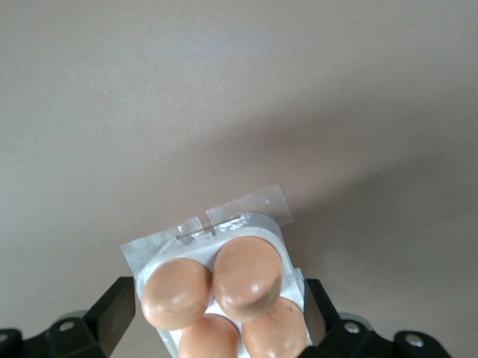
Query: Tell me how far the end effector's fingertips are from the orange-brown egg at (278, 335). In centimetres, please.
Result: 4.2 centimetres.
